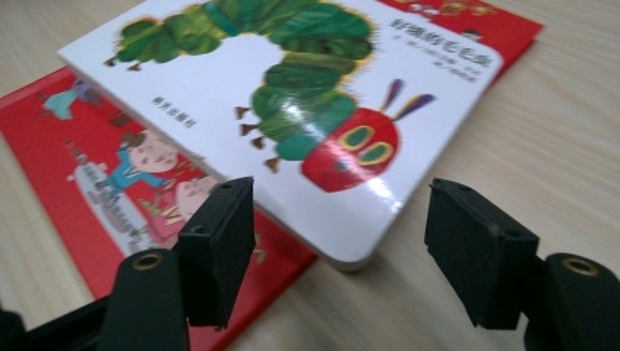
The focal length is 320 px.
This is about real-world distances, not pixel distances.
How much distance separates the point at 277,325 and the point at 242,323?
1.4cm

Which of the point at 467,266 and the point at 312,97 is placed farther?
the point at 312,97

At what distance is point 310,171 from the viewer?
11.7cm

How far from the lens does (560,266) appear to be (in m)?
0.06

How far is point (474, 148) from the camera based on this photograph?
0.15 metres

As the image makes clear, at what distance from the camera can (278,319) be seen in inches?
4.39

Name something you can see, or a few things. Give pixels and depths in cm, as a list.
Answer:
- white caterpillar book (285, 110): 13.2 cm
- larger red book (81, 198): 13.0 cm

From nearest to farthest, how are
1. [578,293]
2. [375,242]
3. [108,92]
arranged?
[578,293] < [375,242] < [108,92]

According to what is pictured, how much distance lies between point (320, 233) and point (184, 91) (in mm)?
88

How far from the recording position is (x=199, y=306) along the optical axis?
67 mm

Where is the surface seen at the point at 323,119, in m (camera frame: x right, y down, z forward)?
(0.006, -0.023, 0.129)

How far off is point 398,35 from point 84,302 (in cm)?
17.6

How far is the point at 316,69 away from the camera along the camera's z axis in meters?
0.14

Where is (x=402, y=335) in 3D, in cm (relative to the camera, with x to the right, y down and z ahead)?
(3.2, 5.4, 10.7)

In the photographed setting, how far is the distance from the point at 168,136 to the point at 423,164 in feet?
0.33

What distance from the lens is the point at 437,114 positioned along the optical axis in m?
0.13

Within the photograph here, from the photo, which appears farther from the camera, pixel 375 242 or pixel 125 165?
pixel 125 165

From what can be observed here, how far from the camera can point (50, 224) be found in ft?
0.44
